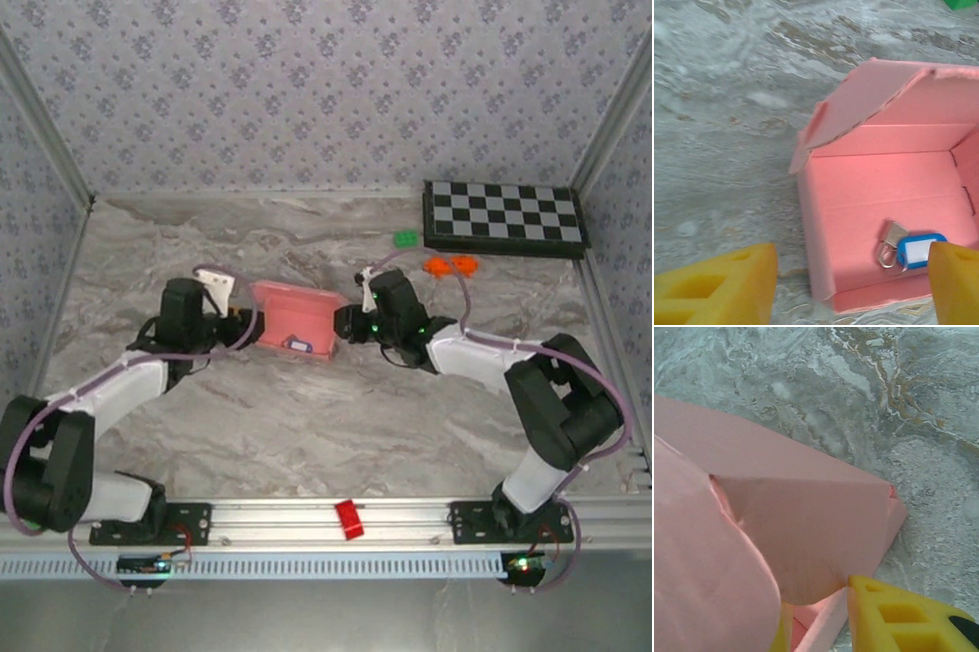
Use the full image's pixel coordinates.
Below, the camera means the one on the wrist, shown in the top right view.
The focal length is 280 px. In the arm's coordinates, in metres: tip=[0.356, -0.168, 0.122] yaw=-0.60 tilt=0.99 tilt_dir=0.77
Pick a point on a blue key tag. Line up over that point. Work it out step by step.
Blue key tag: at (921, 249)
Going straight down, the gripper lands at: (804, 284)
Error right in the image ≈ 0.082 m
Error up in the image ≈ 0.025 m
Image right, in the arm's axes = (cos(yaw), sin(yaw)) = (cos(-0.60), sin(-0.60)) = (0.825, -0.565)
Image up, in the arm's axes = (-sin(yaw), cos(yaw)) = (0.565, 0.825)
Move = error right * image right + error up * image up = 0.082 * (0.825, -0.565) + 0.025 * (0.565, 0.825) = (0.082, -0.026) m
New position = tip + move = (0.356, -0.168) + (0.082, -0.026) = (0.438, -0.194) m
Length of the move = sqrt(0.082^2 + (-0.026)^2) = 0.086 m
Lined up to begin with (within 0.02 m)? 0.086 >= 0.02, so no
